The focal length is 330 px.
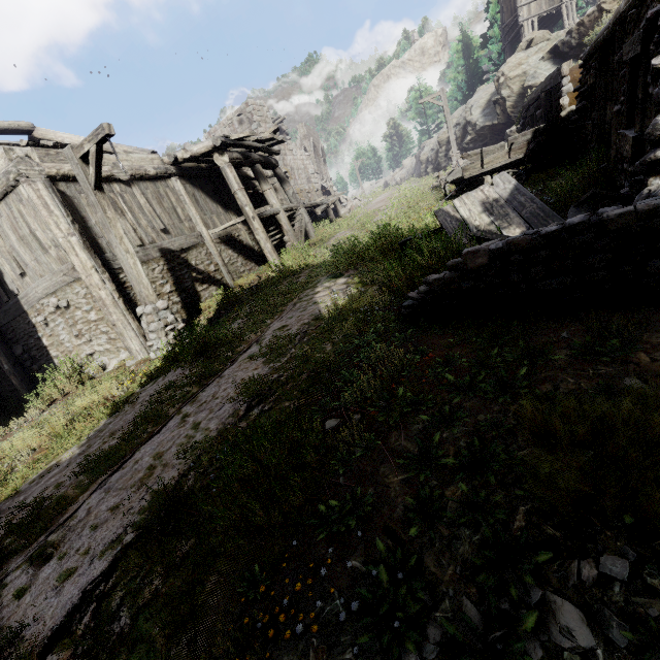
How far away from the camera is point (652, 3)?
3658 millimetres

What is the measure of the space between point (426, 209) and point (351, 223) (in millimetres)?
4135

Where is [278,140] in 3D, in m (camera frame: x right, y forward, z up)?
(-2.19, 14.17, 8.13)

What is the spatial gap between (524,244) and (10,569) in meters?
5.92

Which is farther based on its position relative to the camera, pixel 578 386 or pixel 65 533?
pixel 65 533

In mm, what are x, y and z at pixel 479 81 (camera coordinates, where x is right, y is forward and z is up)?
(19403, 42969, 32294)

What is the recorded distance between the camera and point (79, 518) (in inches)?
130

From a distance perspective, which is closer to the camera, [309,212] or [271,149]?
[271,149]

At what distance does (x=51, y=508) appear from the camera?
3672 millimetres

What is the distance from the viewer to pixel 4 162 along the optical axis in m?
7.79

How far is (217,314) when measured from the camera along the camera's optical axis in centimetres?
938

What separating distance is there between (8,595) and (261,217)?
11525mm

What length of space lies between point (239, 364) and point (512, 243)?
417 centimetres

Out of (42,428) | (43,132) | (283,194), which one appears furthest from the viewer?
(283,194)

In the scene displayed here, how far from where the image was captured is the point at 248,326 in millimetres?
6902

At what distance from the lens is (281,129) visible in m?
31.1

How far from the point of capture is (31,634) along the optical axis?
2260 mm

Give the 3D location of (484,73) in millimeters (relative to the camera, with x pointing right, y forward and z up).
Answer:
(19972, 42750, 33198)

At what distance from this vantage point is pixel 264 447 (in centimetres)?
280

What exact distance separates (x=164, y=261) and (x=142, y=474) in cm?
847

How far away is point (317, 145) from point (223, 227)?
30.8m

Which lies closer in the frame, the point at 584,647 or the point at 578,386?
the point at 584,647

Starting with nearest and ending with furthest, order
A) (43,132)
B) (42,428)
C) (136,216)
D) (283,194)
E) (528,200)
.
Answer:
(528,200), (42,428), (136,216), (43,132), (283,194)
